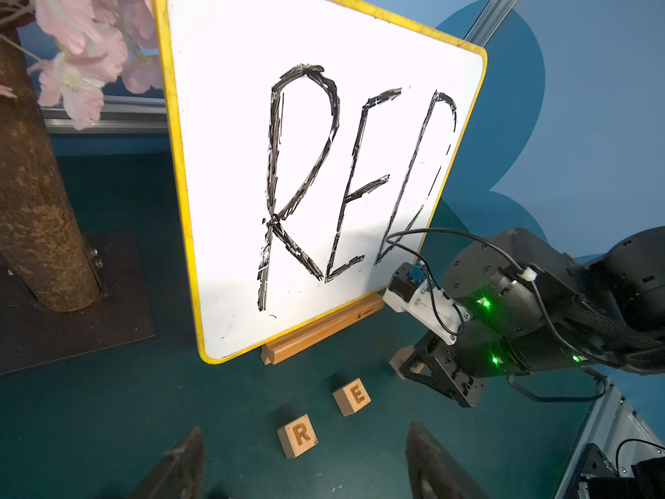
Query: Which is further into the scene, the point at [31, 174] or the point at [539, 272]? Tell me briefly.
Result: Farther: the point at [539, 272]
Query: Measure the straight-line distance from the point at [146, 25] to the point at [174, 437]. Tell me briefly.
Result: 30.9 cm
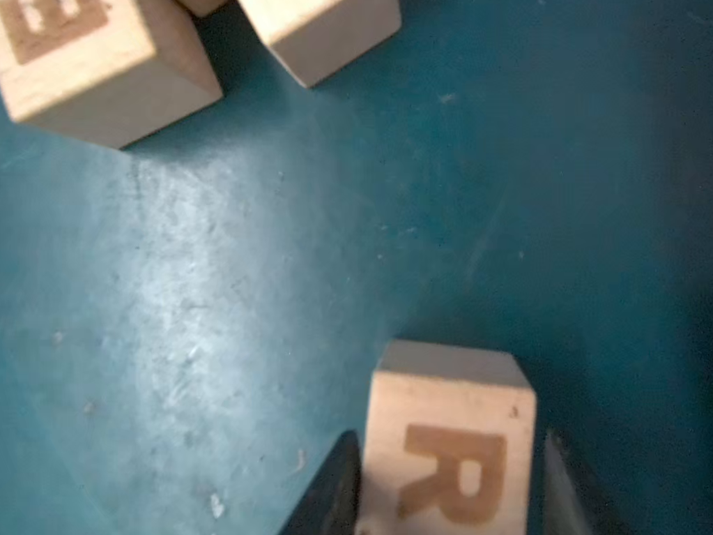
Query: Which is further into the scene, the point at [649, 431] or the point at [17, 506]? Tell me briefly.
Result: Farther: the point at [17, 506]
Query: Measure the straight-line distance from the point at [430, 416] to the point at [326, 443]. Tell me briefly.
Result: 4.5 cm
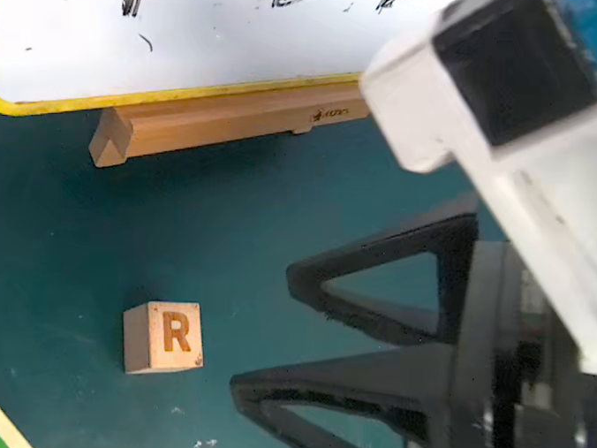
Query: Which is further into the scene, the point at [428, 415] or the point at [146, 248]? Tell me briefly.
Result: Farther: the point at [146, 248]
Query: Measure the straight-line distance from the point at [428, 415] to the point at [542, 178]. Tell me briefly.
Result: 6.3 cm
